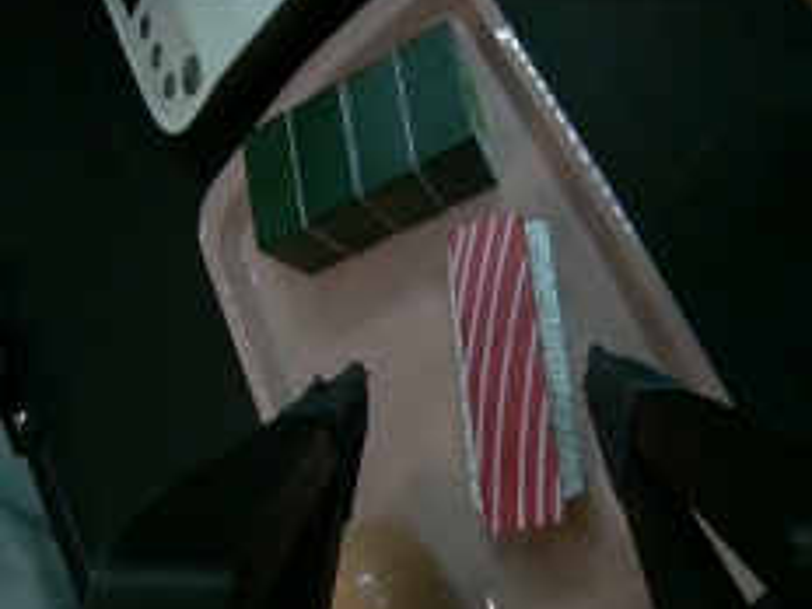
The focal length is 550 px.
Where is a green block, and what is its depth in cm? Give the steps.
Pixel: (439, 96)
Edges: (412, 119), (478, 107)
Size in pixels = √((478 − 412)² + (119 − 107)²) = 67 px
Real size ≈ 2.2 cm
Depth = focal length × real size / size in pixels = 550 × 2.2 / 67 = 18.1 cm
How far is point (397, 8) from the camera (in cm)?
22.2
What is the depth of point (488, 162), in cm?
19.2
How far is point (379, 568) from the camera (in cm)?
17.0
